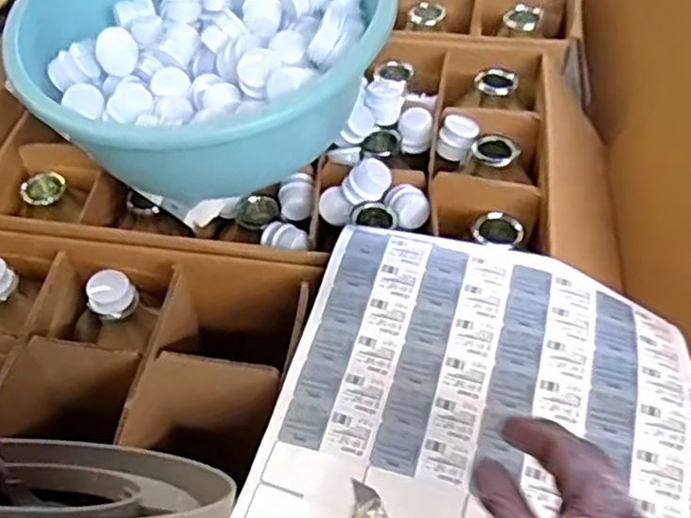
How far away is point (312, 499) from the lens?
508 millimetres

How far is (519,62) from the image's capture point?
0.88 m

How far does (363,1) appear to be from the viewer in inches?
28.01

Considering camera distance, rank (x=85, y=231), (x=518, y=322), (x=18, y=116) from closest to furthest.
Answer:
(x=518, y=322), (x=85, y=231), (x=18, y=116)

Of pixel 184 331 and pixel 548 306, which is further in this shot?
pixel 184 331

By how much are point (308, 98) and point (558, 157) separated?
0.978ft

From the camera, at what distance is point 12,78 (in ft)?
2.05

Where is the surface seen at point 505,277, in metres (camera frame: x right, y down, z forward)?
(0.138, 0.017, 0.639)

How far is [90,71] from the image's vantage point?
69.4 centimetres

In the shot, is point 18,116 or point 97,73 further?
point 18,116

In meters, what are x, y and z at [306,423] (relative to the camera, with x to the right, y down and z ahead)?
(-0.031, 0.128, 0.550)

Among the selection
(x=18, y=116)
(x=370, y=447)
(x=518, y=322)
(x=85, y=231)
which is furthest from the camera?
(x=18, y=116)

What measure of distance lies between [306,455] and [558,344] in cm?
22.2

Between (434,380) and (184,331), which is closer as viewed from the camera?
(434,380)

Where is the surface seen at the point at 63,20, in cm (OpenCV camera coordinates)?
(-29.1, -24.6, 72.3)

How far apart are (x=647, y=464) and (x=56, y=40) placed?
0.66 metres

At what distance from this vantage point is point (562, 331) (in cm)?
60.1

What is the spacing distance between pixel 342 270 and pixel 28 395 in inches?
12.08

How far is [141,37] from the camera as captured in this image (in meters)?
0.74

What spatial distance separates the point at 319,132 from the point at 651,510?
413mm

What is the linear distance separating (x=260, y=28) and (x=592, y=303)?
1.298 feet

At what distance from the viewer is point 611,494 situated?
364mm

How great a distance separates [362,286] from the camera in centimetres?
62.9
